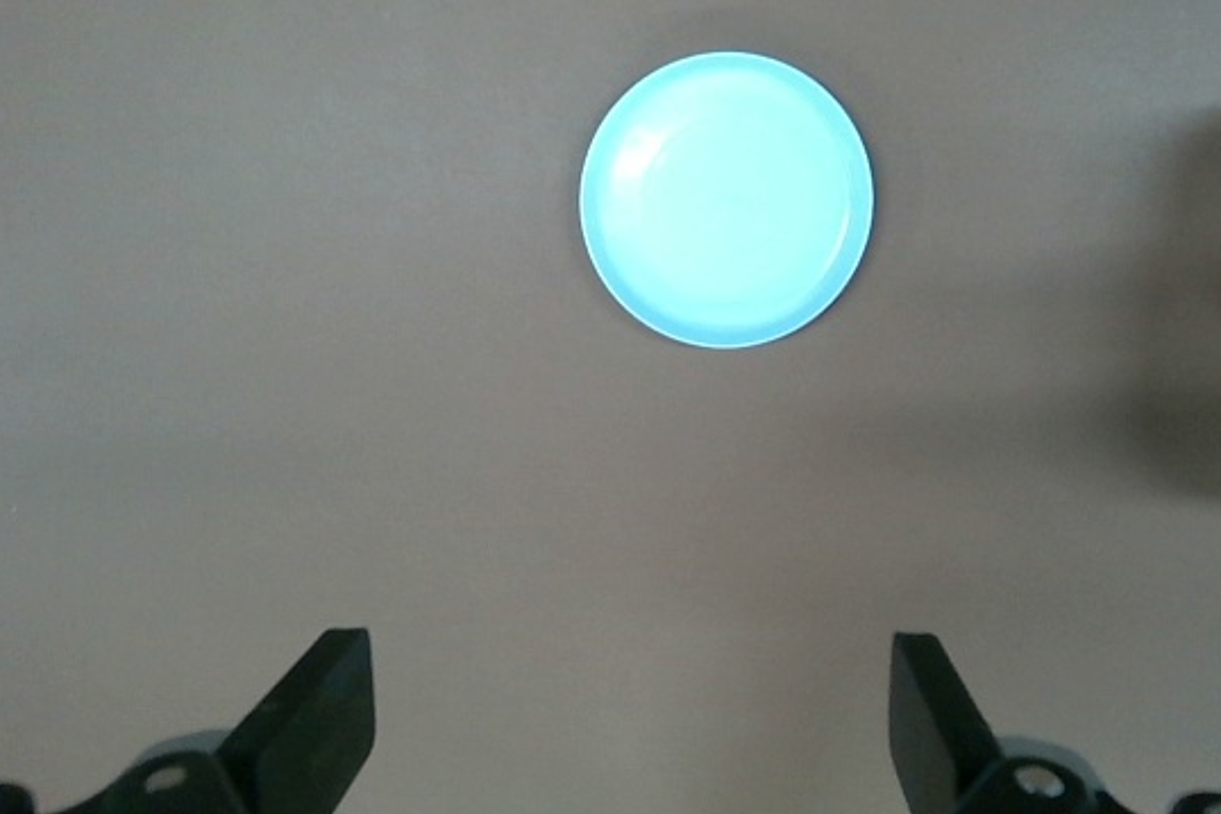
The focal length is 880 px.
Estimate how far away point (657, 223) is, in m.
0.57
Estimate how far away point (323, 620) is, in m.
0.65
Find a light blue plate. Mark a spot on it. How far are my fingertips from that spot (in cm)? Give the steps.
Where the fingertips would meet: at (630, 682), depth: about 16.4 cm
Light blue plate: at (727, 198), depth: about 56.9 cm
Ahead = object depth - fingertip depth = 56.9 - 16.4 = 40.5 cm
Right of the fingertips: about 3.7 cm
Down from the fingertips: about -16.0 cm
Total distance = sqrt(ahead^2 + right^2 + down^2) = sqrt(40.5^2 + 3.7^2 + (-16.0)^2) = 43.7 cm
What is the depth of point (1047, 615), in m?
0.61
